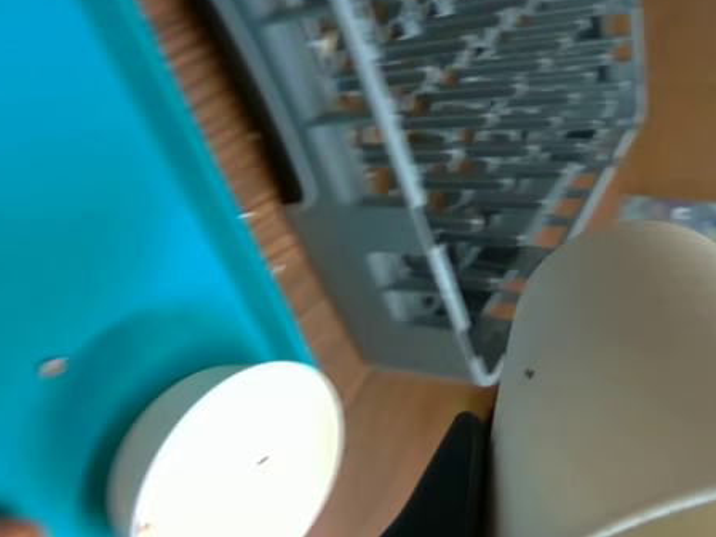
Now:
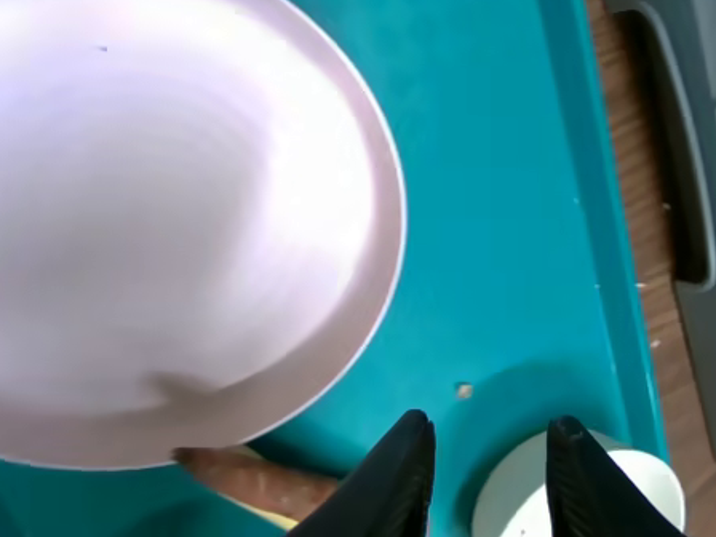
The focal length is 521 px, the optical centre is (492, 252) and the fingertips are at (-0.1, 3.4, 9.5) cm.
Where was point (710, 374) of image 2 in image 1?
[334, 284]
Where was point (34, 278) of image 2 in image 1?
out of view
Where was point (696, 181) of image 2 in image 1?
[266, 103]
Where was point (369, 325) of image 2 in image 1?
out of view
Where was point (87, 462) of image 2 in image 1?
out of view
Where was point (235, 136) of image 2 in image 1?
out of view
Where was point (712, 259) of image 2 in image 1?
[303, 175]
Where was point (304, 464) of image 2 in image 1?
out of view
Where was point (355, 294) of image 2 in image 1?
out of view
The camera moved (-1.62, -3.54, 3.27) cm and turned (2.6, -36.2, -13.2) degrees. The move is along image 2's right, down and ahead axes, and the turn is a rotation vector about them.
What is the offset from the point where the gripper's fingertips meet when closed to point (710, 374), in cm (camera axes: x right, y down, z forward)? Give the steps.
Same point in image 1: (334, 284)
Lens distortion: small
With the camera's turn undone = (334, 284) rotated by (-2.6, 36.2, 13.2) degrees = (665, 311)
Parallax in y = 311 - 374 = -63 px
Pixels from centre = 311 - 252 = 59 px
Depth = (focal length * move down - pixels from centre * move ahead) / parallax = (521 * (-3.54) - 59 * 3.27) / (-63) = (-1844.34 - 192.93) / (-63) = -2037.27 / (-63) = 32.3 cm
Right of the camera = (x - centre x) * depth / focal length = (710 - 492) * 32.3 / 521 = 13.5 cm
Down from the camera = (y - centre y) * depth / focal length = (374 - 252) * 32.3 / 521 = 7.6 cm
From the fingertips = (right, down, depth) - fingertips = (13.5, 7.6, 32.3) - (-0.1, 3.4, 9.5) = (13.6, 4.2, 22.8) cm
Between the fingers? no
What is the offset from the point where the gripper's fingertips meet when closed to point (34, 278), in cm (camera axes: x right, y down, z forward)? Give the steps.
Same point in image 1: out of view, so can't triangulate
Estimated depth: about 18.4 cm
Right of the camera: about -16.4 cm
Down from the camera: about 0.9 cm
From the fingertips = (right, down, depth) - fingertips = (-16.4, 0.9, 18.4) - (-0.1, 3.4, 9.5) = (-16.3, -2.5, 8.9) cm
Between the fingers? no
